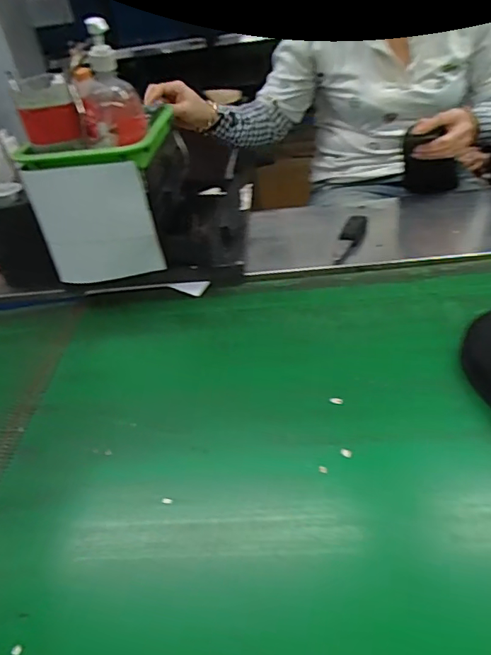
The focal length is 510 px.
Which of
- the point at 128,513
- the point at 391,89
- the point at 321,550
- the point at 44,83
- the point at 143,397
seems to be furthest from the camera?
the point at 391,89

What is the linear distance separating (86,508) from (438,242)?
2.642 ft

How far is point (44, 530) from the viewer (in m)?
0.509

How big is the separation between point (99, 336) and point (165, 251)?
0.563 ft

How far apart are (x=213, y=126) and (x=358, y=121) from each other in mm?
332

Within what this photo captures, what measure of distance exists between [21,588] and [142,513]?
12.2 cm

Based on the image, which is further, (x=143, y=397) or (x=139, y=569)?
(x=143, y=397)

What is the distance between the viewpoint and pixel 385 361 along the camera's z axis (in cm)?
65.5

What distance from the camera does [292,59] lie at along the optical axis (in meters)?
1.086

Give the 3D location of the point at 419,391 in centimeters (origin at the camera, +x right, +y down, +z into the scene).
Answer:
(20.6, 7.6, 60.5)

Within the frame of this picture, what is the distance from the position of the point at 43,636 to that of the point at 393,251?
2.991 feet

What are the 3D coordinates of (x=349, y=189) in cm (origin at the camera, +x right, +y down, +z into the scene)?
(24.3, -32.5, 120.1)

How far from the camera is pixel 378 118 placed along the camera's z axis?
109.2 centimetres

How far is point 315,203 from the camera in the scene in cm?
124.4

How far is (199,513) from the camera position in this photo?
1.658 ft

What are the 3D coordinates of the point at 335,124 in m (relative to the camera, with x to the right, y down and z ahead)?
(0.209, -0.470, 1.186)

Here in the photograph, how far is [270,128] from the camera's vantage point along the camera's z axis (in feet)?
3.749

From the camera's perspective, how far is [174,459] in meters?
0.556

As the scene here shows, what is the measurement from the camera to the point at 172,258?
819mm

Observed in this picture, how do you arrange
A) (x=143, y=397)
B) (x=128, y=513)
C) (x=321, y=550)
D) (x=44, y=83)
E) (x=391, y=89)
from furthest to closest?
(x=391, y=89)
(x=44, y=83)
(x=143, y=397)
(x=128, y=513)
(x=321, y=550)

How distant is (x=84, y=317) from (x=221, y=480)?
379mm

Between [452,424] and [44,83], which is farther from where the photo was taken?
[44,83]

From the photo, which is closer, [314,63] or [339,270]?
[339,270]
